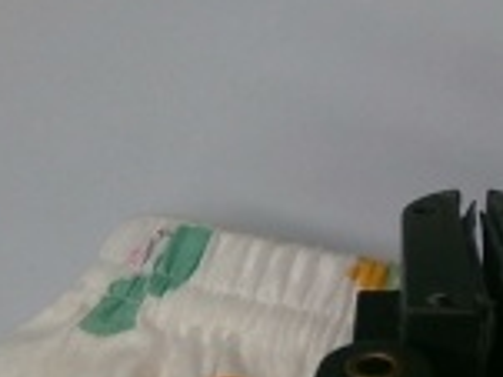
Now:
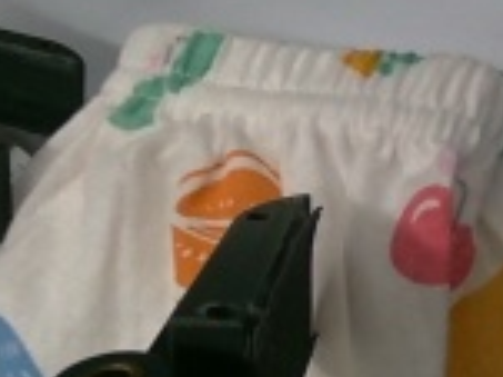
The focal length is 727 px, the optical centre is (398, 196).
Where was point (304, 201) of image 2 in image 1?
out of view
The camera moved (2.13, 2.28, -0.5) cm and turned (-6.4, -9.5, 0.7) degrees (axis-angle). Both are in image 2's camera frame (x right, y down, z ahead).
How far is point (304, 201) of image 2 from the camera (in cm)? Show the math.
Match in image 1: out of view, so can't triangulate
Depth by eye ≈ 11.3 cm
